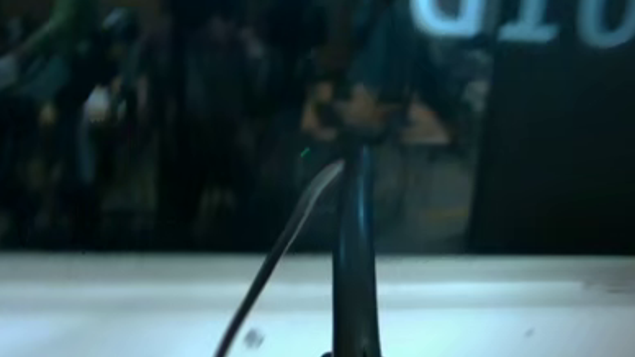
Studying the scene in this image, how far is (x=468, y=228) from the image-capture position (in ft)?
1.758

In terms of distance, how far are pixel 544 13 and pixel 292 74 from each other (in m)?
0.232

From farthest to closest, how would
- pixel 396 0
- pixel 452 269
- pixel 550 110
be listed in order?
pixel 452 269 → pixel 550 110 → pixel 396 0

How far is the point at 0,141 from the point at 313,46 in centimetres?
29.6

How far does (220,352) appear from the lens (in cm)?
51.6

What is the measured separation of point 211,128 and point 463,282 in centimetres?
29.1

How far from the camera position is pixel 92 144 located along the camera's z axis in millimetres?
505

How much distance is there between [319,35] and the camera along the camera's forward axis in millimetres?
469

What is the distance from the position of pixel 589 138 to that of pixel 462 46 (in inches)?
6.43

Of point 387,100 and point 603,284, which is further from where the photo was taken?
point 603,284

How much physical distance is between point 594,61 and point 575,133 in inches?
2.76

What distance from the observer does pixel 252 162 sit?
0.509 m

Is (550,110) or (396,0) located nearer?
(396,0)

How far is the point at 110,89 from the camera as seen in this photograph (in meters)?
0.488

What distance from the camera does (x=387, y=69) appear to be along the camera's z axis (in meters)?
0.479

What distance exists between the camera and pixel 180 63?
0.478m

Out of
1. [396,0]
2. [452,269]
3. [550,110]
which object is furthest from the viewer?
[452,269]

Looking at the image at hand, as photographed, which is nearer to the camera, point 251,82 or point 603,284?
point 251,82

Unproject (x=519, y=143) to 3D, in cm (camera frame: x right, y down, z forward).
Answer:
(19.8, -3.4, 50.6)

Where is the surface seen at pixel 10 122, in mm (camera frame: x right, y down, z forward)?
(-273, -50, 497)

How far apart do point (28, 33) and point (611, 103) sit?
0.532 meters

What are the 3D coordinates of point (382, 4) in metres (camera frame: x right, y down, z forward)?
(0.057, -0.151, 0.461)

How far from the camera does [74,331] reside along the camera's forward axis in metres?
0.504
